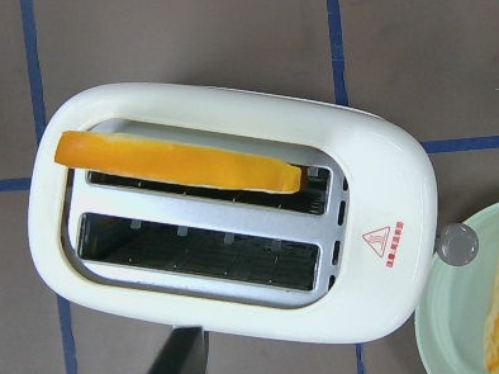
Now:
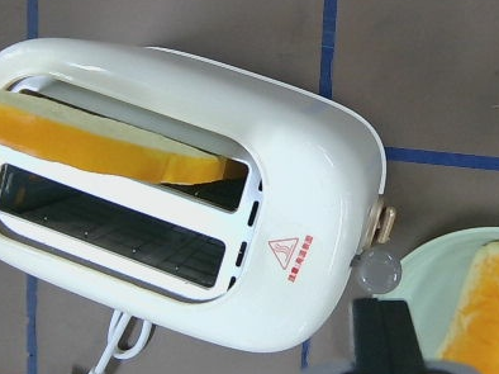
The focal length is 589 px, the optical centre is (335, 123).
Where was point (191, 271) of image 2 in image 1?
[285, 280]
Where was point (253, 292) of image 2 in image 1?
[354, 285]
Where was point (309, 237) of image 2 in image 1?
[400, 223]
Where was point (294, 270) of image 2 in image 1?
[391, 256]
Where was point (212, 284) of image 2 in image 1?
[310, 287]
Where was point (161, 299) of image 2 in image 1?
[263, 311]
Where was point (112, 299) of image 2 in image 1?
[212, 322]
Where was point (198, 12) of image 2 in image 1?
[207, 45]
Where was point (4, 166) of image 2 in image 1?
[83, 215]
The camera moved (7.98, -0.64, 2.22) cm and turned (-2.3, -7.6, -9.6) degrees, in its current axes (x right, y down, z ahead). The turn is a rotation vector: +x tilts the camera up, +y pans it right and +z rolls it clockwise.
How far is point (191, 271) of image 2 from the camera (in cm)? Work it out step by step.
In image 1: (285, 280)
Lens distortion: small
Without the rotation = (285, 280) rotated by (2.3, 7.6, 9.6) degrees = (340, 250)
Parallax in x = 340 - 191 = 149 px
Pixels from centre = 340 - 335 = 5 px
Depth = (focal length * move right - pixels from centre * move ahead) / parallax = (589 * 7.98 - 5 * 2.22) / 149 = (4700.22 - 11.1) / 149 = 4689.12 / 149 = 31.5 cm
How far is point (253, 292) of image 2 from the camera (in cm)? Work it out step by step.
In image 1: (354, 285)
Lens distortion: small
Without the rotation = (354, 285) rotated by (2.3, 7.6, 9.6) degrees = (407, 269)
Parallax in x = 407 - 253 = 154 px
Pixels from centre = 407 - 335 = 72 px
Depth = (focal length * move right - pixels from centre * move ahead) / parallax = (589 * 7.98 - 72 * 2.22) / 154 = (4700.22 - 159.84) / 154 = 4540.38 / 154 = 29.5 cm
